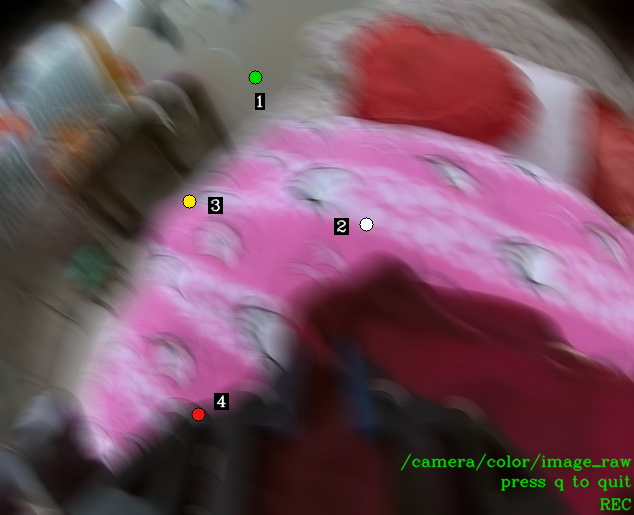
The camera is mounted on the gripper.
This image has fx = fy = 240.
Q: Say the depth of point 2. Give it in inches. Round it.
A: 7 inches
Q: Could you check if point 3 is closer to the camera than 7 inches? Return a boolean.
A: false
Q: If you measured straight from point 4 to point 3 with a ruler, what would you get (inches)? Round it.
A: 14 inches
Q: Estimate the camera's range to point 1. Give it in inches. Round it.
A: 35 inches
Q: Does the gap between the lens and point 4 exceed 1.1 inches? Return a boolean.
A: true
